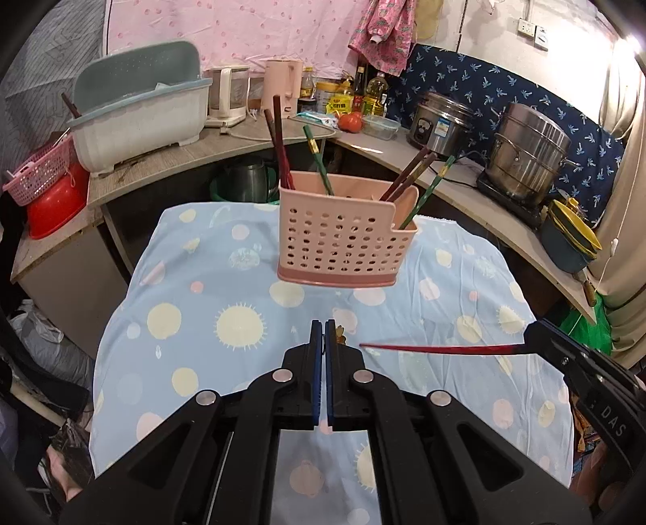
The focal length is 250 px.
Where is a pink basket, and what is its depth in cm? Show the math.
Pixel: (335, 241)
Edge pixels: (279, 225), (413, 236)
Size in pixels = sqrt((413 - 279)^2 + (236 - 225)^2) = 134 px
Actual size: about 17.7 cm
Depth = focal length * actual size / size in pixels = 250 * 17.7 / 134 = 33.0 cm
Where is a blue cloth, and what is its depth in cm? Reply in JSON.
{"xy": [474, 82], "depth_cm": 75.9}
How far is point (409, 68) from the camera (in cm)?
94.6
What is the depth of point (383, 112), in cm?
104.6
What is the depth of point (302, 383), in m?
0.078
